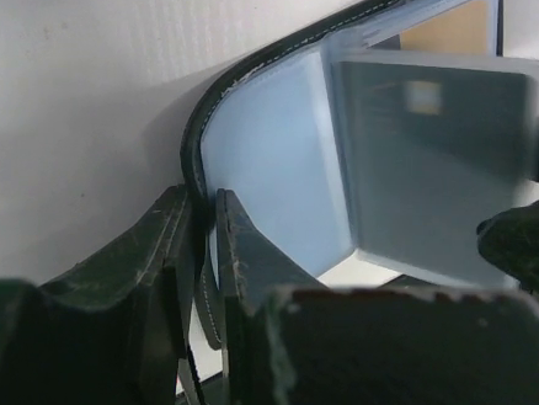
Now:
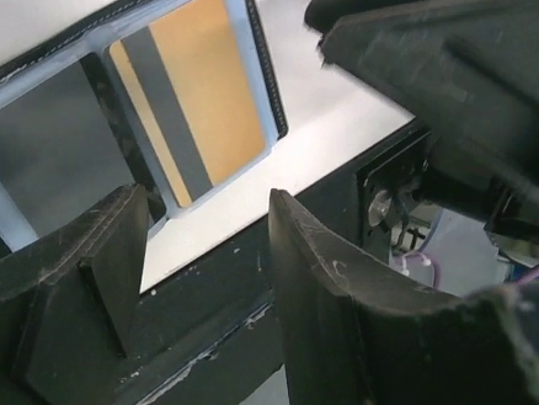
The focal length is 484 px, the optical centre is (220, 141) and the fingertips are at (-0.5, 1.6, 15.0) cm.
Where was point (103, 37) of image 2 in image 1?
[346, 43]
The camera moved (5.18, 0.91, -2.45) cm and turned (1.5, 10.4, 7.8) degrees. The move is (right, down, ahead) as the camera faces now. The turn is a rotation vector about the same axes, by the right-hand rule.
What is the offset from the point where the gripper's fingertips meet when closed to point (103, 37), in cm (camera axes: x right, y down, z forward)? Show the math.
Same point in image 1: (346, 43)
Lens distortion: small
Corrected for the turn = (346, 43) rotated by (-1.5, -10.4, -7.8) degrees = (242, 49)
Shift in x = 242 - 103 = 139 px
Pixels from centre = 242 - 220 = 22 px
Depth = (focal length · move right - pixels from centre · move ahead) / shift = (484 · 5.18 - 22 · (-2.45)) / 139 = (2507.12 - (-53.9)) / 139 = 2561.02 / 139 = 18.4 cm
Right of the camera = (x - centre x) · depth / focal length = (103 - 220) · 18.4 / 484 = -4.4 cm
Down from the camera = (y - centre y) · depth / focal length = (37 - 141) · 18.4 / 484 = -4.0 cm
Offset = (right, down, depth) - fingertips = (-4.4, -4.0, 18.4) - (-0.5, 1.6, 15.0) = (-3.9, -5.6, 3.4) cm
Between the fingers? no
